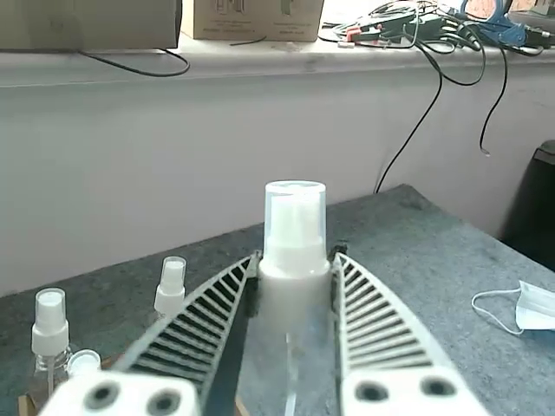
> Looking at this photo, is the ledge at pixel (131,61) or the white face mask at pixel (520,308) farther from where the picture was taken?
the white face mask
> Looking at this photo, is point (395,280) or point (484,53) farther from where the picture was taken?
point (484,53)
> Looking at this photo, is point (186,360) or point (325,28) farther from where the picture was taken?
point (325,28)
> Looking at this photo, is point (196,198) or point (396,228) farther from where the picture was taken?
point (396,228)
